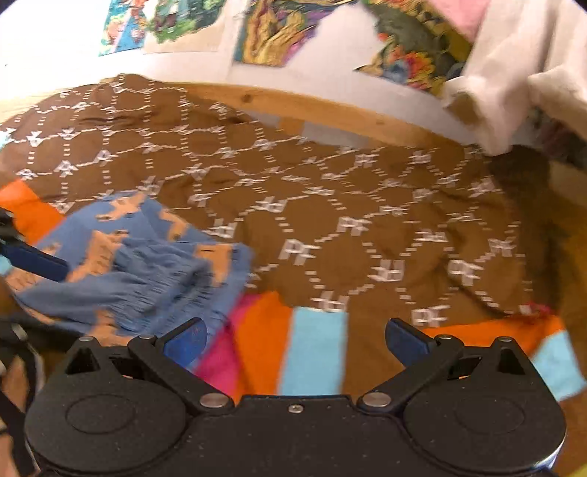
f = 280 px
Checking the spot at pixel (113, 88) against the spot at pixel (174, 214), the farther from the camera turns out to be the spot at pixel (113, 88).
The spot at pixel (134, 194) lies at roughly 32.3 cm from the camera.
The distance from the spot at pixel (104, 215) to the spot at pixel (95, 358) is 24.7 cm.
